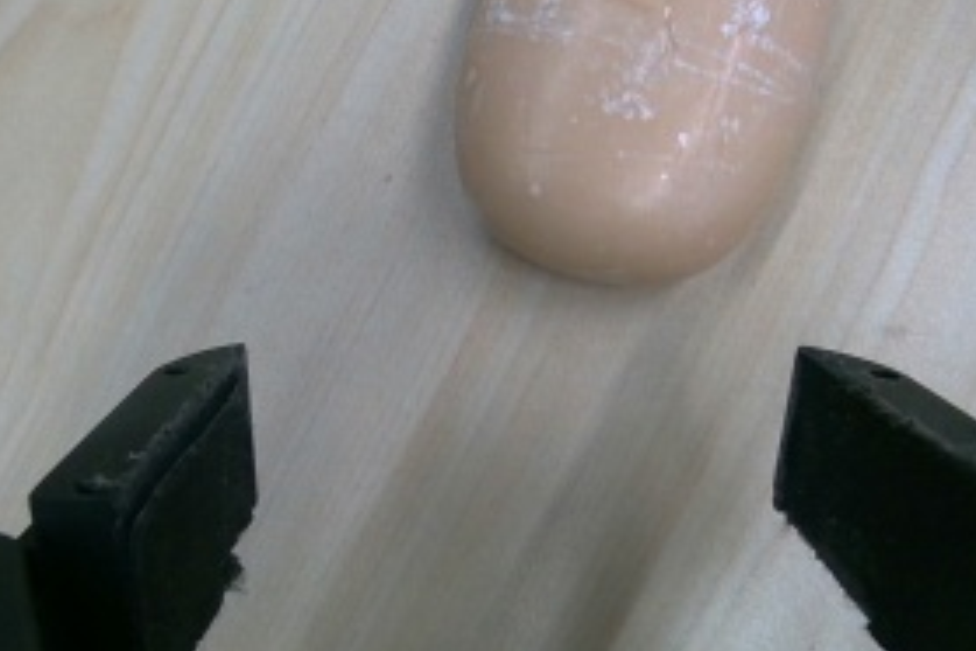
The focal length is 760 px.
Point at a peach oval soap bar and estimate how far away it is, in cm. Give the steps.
Location: (648, 33)
Opposite edges: (460, 105), (813, 105)
Size in pixels = 813 - 460 = 353 px
Real size: about 5.6 cm
Depth = focal length * real size / size in pixels = 760 * 5.6 / 353 = 12.1 cm
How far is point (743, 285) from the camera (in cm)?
13.7
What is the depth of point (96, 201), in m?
0.152
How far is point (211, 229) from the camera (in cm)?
14.9
